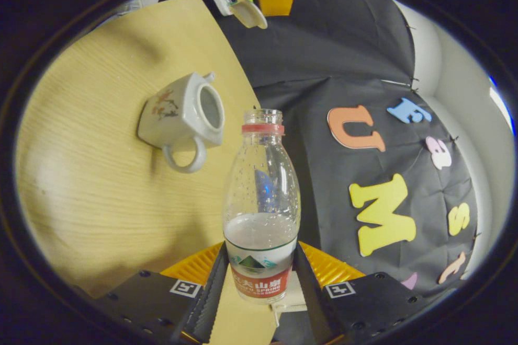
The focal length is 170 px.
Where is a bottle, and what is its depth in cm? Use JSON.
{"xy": [261, 202], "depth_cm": 10.6}
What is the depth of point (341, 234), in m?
0.58
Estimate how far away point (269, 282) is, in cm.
11.2
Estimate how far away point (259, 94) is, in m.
1.03
